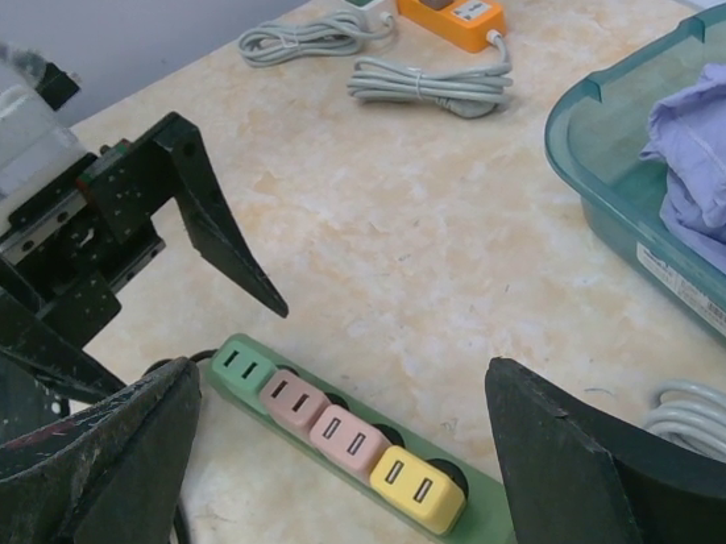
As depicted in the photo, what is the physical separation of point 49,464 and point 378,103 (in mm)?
588

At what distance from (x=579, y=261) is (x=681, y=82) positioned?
0.517 feet

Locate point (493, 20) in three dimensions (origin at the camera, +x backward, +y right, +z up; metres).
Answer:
(-0.618, 0.140, 0.270)

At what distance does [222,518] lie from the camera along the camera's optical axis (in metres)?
0.382

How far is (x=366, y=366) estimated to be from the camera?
42.5 cm

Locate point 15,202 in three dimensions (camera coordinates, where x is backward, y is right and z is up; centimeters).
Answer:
(-23.2, -14.3, 2.9)

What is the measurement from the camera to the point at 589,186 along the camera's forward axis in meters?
0.366

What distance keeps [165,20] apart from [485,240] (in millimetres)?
595

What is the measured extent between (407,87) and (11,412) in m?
0.474

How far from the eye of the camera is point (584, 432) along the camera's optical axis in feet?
0.302

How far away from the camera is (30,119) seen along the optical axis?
211 mm

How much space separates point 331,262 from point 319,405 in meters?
0.190

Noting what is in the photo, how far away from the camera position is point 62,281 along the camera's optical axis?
0.292m

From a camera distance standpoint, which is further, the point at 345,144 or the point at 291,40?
the point at 291,40

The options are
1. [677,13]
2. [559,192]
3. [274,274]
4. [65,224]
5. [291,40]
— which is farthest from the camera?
[291,40]

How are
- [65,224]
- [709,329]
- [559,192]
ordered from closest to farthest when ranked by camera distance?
1. [65,224]
2. [709,329]
3. [559,192]

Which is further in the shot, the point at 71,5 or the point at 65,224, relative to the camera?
the point at 71,5

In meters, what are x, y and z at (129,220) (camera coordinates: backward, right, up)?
(-0.292, -0.120, 0.026)

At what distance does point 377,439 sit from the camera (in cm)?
30.4

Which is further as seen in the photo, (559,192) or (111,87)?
(111,87)

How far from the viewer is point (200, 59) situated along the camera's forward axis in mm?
799

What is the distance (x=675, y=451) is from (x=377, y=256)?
1.337 feet

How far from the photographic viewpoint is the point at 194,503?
0.395 meters
